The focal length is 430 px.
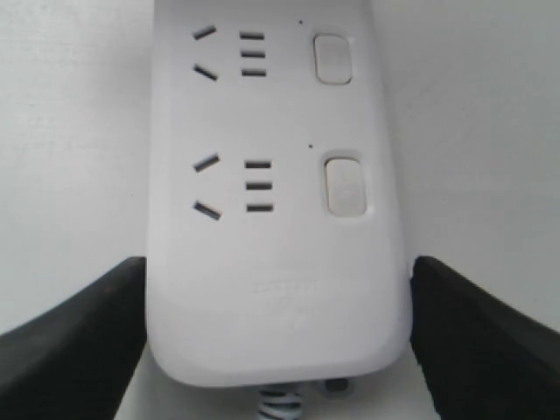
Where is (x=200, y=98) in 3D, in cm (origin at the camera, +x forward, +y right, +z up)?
(12.7, -2.3, 2.7)

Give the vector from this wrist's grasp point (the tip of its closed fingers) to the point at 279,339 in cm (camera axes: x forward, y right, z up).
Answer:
(-1.1, -0.1, -0.6)

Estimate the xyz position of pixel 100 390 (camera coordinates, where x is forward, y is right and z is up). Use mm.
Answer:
(92, -37, -42)

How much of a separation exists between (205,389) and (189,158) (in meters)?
0.069

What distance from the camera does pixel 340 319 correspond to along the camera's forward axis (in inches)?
4.43

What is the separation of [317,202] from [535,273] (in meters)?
0.092

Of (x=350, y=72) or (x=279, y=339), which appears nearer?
(x=279, y=339)

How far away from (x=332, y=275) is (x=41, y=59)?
12.3 cm

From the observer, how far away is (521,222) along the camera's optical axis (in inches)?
6.32

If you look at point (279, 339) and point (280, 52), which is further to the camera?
point (280, 52)

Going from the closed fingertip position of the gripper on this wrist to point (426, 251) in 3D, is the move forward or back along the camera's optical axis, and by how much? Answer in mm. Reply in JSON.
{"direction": "forward", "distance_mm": 32}

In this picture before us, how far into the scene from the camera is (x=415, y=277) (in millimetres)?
117

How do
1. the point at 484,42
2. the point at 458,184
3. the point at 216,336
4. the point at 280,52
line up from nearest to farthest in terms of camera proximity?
the point at 216,336 < the point at 280,52 < the point at 458,184 < the point at 484,42

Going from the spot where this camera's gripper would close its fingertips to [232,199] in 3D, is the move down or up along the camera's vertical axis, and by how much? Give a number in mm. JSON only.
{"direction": "up", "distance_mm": 29}

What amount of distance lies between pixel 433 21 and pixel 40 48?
152mm

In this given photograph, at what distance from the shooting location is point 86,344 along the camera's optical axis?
0.085 metres

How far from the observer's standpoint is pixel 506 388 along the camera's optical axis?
0.077 metres

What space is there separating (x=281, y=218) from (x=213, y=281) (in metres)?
0.025

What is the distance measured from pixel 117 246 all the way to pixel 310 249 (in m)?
0.063

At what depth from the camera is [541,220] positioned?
0.162m

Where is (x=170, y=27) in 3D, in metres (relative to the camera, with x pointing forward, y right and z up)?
(0.135, -0.034, 0.051)

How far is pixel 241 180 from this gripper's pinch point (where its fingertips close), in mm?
37

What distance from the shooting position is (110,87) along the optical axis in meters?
0.151

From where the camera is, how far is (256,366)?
106 mm

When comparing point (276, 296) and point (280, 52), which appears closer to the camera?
point (276, 296)

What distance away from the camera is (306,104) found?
0.431 feet

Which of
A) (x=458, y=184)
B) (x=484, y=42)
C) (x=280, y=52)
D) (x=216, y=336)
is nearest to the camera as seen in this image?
(x=216, y=336)
